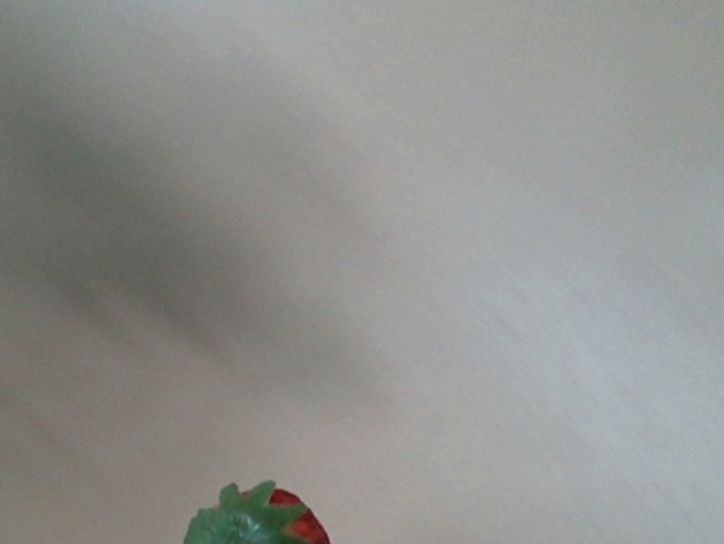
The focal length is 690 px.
**The point at (303,392) — depth? (in m) A rough figure will do.**
~0.28 metres

**The point at (285,411) to the point at (108,505), how far? (in m) A rough figure will do.**
~0.09 metres

**How far does the camera sit from the point at (89,411)? (in m) A rough figure will do.**
~0.29 metres

